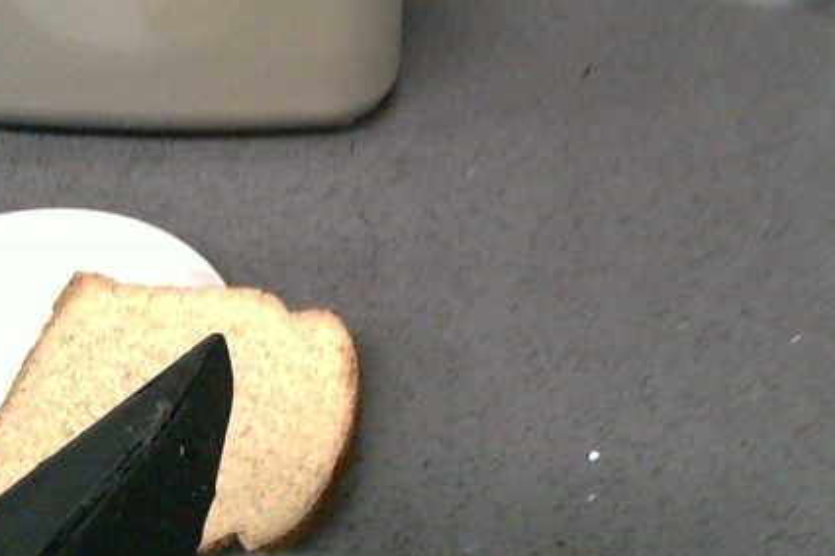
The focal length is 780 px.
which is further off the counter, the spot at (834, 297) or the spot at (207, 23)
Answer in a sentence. The spot at (207, 23) is higher.
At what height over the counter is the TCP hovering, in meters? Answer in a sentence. The drop is 0.227 m.
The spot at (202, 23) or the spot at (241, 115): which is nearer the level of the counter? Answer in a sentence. The spot at (241, 115) is lower.
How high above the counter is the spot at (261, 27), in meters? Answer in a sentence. Its height is 0.083 m.
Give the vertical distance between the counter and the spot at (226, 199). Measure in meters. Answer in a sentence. Its height is 0.000 m.
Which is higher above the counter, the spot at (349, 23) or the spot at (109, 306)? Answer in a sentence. It's the spot at (349, 23).
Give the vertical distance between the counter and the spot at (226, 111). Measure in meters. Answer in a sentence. It's 0.029 m up.
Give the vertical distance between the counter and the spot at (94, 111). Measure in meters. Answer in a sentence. Its height is 0.027 m.
